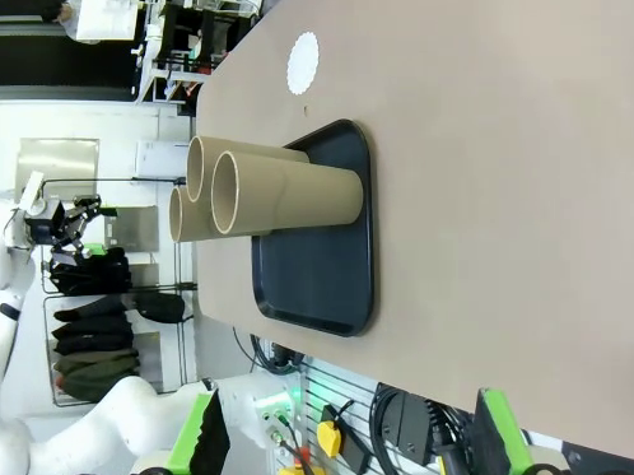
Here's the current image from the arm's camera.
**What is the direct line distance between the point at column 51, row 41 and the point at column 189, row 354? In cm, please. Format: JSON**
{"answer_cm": 341}

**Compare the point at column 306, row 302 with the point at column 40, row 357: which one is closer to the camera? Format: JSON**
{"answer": "point at column 306, row 302"}

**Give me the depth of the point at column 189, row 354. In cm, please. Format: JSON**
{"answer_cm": 440}

